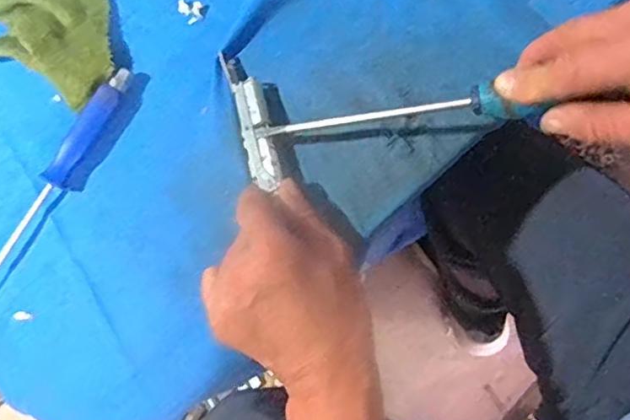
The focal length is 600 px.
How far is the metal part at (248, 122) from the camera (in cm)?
40.4
